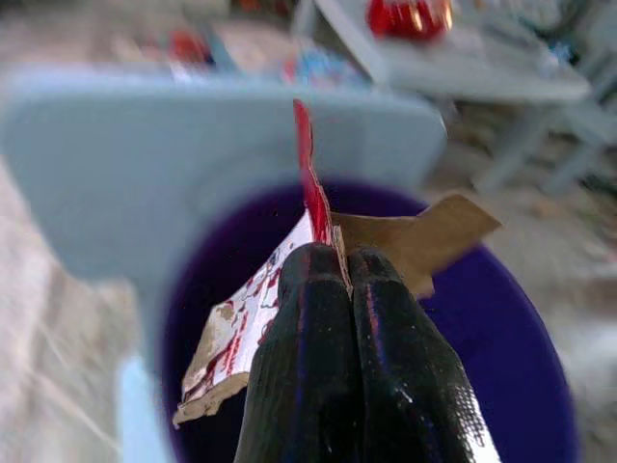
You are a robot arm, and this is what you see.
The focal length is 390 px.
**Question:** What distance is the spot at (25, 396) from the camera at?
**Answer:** Approx. 67.0 cm.

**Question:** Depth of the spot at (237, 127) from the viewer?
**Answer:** Approx. 30.4 cm.

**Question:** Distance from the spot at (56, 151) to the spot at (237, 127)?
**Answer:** Approx. 12.5 cm.

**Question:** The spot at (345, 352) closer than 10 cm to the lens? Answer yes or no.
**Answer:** Yes.

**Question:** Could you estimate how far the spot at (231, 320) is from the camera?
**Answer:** Approx. 21.3 cm.

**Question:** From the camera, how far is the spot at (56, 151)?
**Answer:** Approx. 26.7 cm.

